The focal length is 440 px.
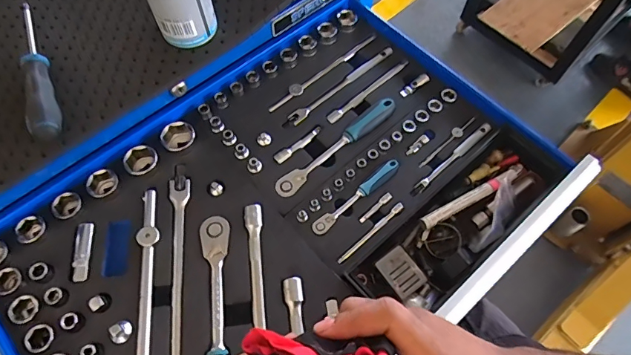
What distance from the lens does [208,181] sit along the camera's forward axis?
0.526 meters

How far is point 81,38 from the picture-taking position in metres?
0.527

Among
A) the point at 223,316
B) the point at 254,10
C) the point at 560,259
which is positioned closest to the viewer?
the point at 223,316

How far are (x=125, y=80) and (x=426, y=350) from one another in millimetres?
421

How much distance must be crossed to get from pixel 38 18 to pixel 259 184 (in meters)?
0.345

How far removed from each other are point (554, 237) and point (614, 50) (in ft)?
2.883

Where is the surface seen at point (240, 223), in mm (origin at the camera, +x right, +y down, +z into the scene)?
(-86, 53, 499)

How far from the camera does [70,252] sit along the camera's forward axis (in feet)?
1.598

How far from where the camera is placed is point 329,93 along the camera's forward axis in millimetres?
585

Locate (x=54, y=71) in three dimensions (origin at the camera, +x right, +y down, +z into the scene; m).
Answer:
(-0.300, -0.122, 0.503)

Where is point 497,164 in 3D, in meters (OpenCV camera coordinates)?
(0.231, -0.016, 0.555)

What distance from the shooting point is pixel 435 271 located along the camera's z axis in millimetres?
487

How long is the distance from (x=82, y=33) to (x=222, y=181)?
0.814 feet

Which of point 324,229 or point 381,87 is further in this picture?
point 381,87

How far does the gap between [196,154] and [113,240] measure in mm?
137

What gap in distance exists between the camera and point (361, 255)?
0.481 m

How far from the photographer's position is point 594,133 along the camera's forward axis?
1.562 metres

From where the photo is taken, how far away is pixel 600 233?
1.422 m

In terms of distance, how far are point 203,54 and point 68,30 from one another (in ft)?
0.574

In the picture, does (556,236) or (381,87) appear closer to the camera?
(381,87)

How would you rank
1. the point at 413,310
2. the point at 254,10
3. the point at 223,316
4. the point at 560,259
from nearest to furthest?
the point at 413,310, the point at 223,316, the point at 254,10, the point at 560,259

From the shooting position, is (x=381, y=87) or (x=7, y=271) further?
(x=381, y=87)

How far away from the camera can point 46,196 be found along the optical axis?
20.02 inches
